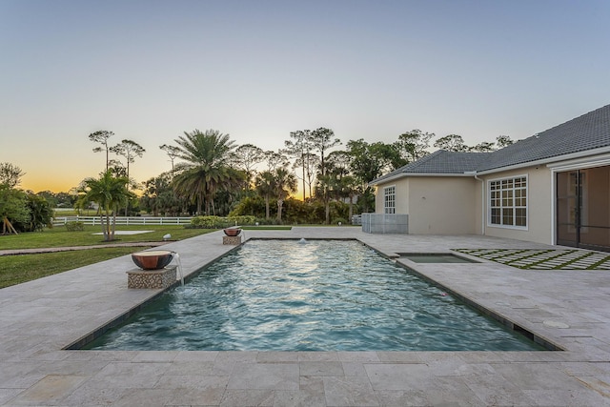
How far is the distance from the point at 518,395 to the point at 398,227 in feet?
49.2

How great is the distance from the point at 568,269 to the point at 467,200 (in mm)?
9785

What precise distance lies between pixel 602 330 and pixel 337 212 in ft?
100

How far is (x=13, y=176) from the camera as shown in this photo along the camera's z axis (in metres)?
34.8

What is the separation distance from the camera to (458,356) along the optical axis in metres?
3.20

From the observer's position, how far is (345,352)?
130 inches

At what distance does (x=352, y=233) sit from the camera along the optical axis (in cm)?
1756

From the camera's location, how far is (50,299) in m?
5.04

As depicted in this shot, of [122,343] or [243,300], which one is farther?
[243,300]

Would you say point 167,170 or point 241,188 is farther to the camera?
point 167,170

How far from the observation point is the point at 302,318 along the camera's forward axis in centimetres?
484

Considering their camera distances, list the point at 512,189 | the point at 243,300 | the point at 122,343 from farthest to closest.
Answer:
the point at 512,189
the point at 243,300
the point at 122,343

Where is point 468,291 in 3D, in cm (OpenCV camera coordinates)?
(283, 152, 565)

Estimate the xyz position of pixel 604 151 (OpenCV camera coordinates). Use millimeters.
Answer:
(8962, -1567, 9750)

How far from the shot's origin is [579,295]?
5355mm

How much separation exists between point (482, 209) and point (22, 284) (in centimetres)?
1766

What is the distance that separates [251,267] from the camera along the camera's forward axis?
877 cm

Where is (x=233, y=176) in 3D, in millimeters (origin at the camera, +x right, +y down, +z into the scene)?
(-6862, -2579, 31516)

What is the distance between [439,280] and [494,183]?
11629 millimetres

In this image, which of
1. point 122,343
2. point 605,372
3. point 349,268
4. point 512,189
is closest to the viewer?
point 605,372

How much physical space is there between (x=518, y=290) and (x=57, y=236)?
2030 cm

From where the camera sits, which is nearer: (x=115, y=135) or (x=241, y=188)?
(x=241, y=188)

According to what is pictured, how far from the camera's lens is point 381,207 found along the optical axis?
22.0 m
